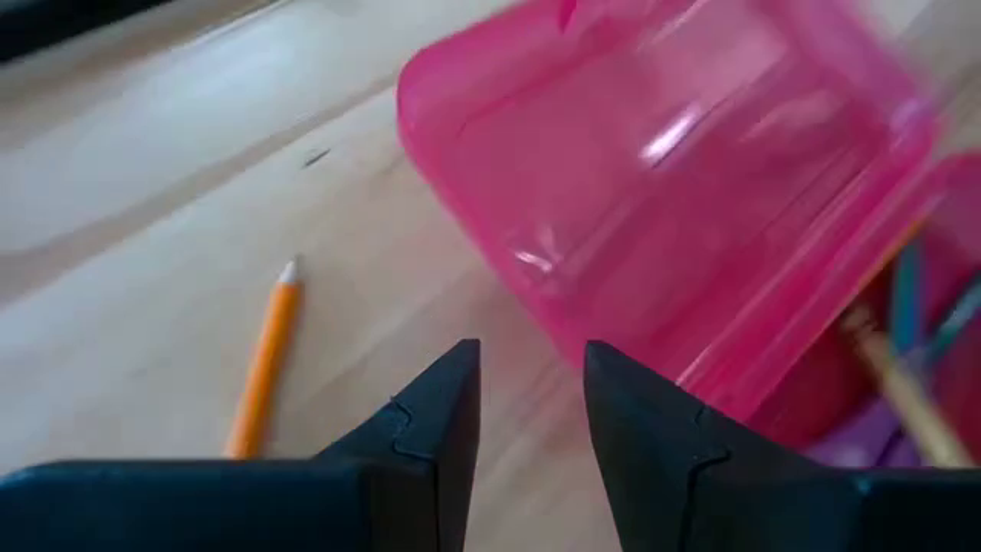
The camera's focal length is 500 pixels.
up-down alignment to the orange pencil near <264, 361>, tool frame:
down by 1.0 inches
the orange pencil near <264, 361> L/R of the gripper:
left
